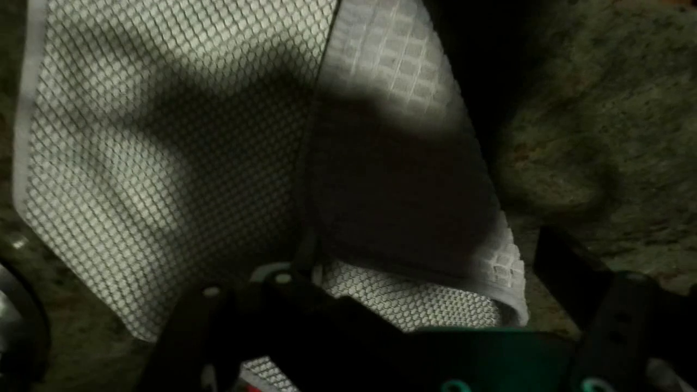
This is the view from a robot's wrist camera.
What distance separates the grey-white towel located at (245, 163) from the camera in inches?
Roughly 11.5 inches from the viewpoint.
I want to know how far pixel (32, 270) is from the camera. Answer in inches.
The camera is 12.3 inches from pixel (32, 270).
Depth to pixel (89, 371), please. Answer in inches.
The depth is 14.0 inches.
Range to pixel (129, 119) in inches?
10.6 inches from the camera.
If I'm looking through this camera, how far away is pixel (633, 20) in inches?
Roughly 11.1 inches.
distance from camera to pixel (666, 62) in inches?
It's roughly 11.6 inches from the lens.
